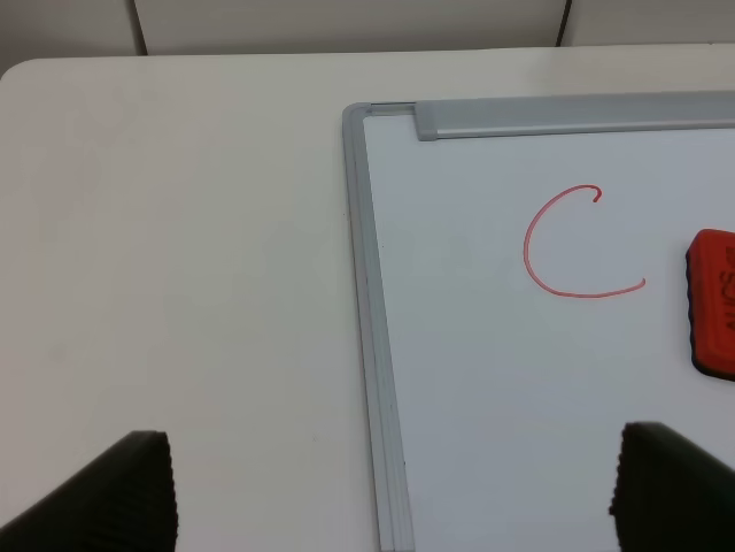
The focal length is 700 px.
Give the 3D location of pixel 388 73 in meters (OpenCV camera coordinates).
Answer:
(0.020, -0.178, 0.626)

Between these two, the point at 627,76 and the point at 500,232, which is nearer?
the point at 500,232

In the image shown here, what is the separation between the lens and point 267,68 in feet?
2.056

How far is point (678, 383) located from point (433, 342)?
148 mm

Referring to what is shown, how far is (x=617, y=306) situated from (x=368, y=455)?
19.5 cm

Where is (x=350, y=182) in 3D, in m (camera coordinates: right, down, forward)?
(-0.012, -0.068, 0.531)

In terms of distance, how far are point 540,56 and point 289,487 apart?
457mm

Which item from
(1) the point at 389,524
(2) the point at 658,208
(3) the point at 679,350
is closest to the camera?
(1) the point at 389,524

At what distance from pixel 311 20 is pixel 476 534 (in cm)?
46.6

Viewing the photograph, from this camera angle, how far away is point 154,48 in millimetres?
645

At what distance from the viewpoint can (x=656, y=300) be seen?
0.466m

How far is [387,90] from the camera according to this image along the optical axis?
2.001ft

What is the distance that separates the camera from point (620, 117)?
58.4 cm

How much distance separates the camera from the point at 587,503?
14.89 inches

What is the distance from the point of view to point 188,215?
508 millimetres

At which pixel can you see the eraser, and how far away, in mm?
[714, 301], 441 mm

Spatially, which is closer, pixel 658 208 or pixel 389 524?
pixel 389 524

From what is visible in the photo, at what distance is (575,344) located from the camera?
44.3 cm
